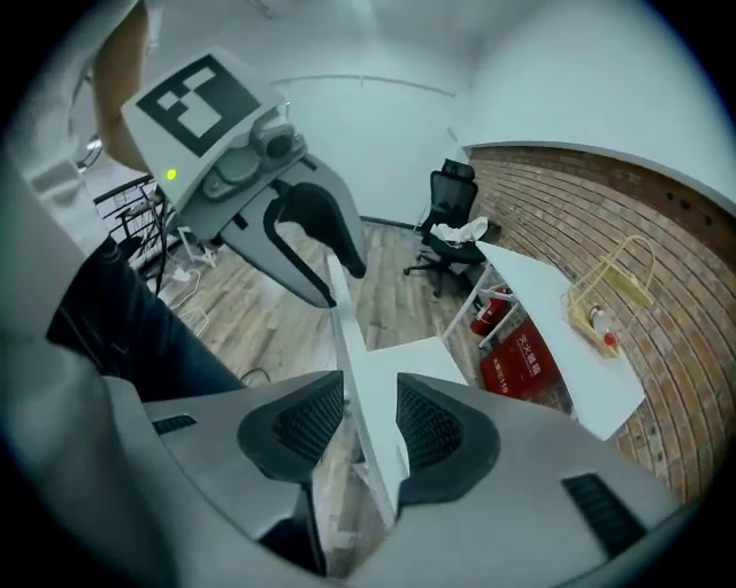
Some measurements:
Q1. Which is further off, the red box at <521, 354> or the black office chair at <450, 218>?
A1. The black office chair

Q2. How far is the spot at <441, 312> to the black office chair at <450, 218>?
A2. ~90.1 cm

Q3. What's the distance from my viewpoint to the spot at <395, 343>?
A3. ~112.2 cm

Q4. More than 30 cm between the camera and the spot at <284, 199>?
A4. Nope

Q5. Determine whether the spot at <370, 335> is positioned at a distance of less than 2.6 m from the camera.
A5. Yep

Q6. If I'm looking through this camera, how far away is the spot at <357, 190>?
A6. ~241.2 cm

